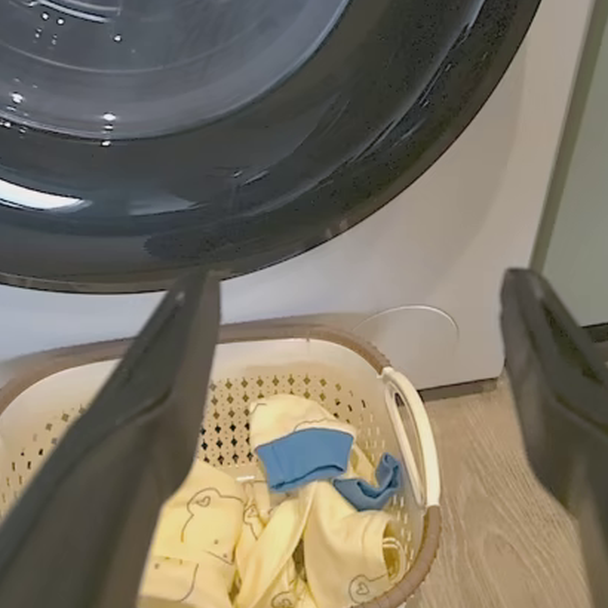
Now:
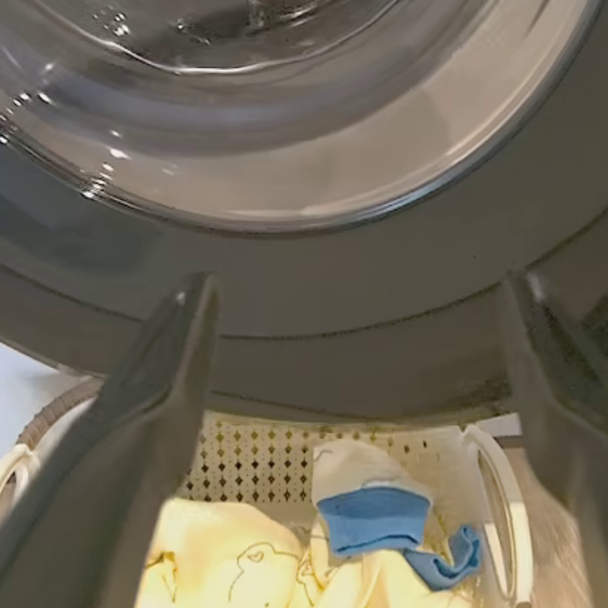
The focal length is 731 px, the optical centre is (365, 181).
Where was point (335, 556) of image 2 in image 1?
[275, 495]
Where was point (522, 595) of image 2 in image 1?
[432, 500]
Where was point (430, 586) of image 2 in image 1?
[356, 506]
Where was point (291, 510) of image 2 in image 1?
[234, 460]
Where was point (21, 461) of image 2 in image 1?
out of view
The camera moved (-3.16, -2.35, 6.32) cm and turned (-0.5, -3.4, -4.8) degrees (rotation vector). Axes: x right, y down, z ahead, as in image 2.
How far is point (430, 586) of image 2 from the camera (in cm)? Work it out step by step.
In image 1: (356, 506)
Lens distortion: small
Corrected for the turn = (356, 506) rotated by (0.5, 3.4, 4.8) degrees = (372, 498)
Disparity in y = 498 - 586 = -88 px
Pixels from centre = 498 - 181 = 317 px
Depth = (focal length * move down - pixels from centre * move ahead) / disparity = (731 * (-2.35) - 317 * 6.32) / (-88) = (-1717.85 - 2003.44) / (-88) = -3721.29 / (-88) = 42.3 cm
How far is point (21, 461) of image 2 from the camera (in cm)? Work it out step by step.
In image 1: out of view, so can't triangulate
Estimated depth ≈ 43.2 cm
